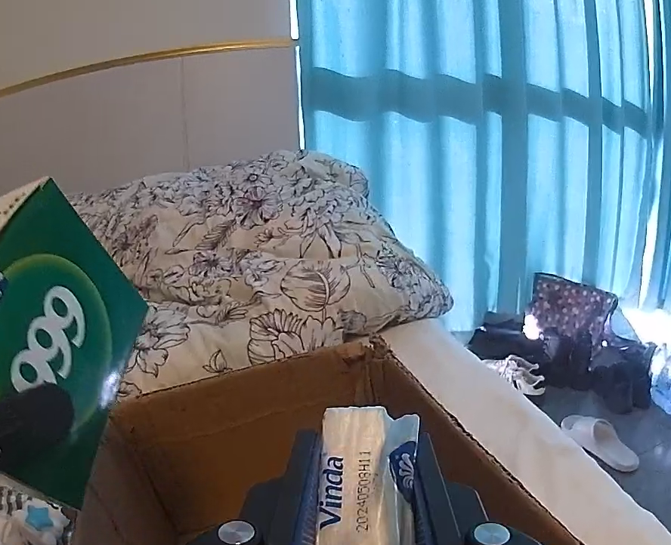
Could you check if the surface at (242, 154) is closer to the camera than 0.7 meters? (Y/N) N
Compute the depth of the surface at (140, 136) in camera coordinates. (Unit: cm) 119.8 centimeters
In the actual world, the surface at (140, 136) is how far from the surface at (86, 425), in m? 1.234 meters
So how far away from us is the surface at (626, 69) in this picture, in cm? 157.6 centimeters
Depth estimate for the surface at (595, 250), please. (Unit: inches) 71.9 inches
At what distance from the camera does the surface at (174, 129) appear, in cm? 122.2 centimeters
